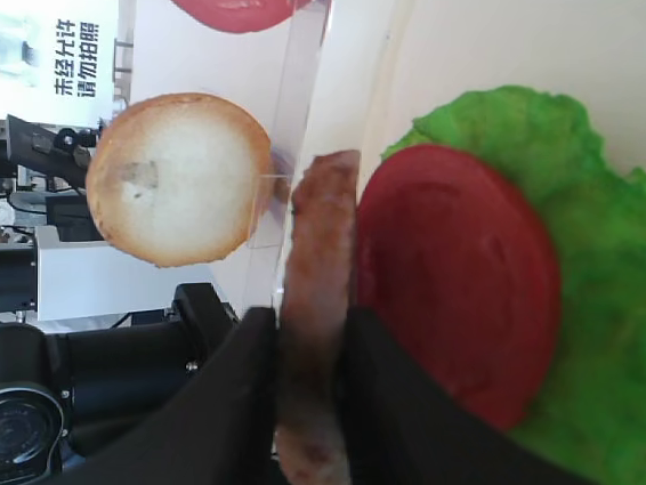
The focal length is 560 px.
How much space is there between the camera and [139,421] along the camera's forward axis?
42.1cm

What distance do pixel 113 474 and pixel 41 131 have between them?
4.341 feet

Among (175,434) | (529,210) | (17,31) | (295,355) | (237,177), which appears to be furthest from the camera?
(17,31)

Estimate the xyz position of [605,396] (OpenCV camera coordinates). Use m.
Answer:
(0.061, 0.033, 0.124)

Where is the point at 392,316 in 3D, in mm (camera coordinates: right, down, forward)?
(22, 23, 175)

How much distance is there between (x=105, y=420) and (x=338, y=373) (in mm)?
348

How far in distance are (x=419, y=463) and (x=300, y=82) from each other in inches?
8.01

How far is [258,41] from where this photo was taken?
34.1 cm

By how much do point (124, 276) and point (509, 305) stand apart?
90.6cm

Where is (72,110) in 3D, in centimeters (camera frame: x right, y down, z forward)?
(-122.5, -64.8, 270.2)

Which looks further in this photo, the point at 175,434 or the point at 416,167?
the point at 416,167

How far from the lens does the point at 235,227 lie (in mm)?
306

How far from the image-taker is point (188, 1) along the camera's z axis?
0.23 metres

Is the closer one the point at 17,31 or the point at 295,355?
the point at 295,355

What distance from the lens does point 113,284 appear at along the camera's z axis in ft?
3.12

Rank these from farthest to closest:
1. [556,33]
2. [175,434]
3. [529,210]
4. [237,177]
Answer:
[237,177] → [556,33] → [529,210] → [175,434]

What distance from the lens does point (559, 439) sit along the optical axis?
134mm

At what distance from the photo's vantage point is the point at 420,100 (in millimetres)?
206

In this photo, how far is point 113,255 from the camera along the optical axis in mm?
932

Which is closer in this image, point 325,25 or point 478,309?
point 478,309

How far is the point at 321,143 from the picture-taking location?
23.9 cm

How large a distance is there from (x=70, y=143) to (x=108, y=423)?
0.91 metres

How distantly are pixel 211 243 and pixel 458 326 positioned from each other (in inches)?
7.09
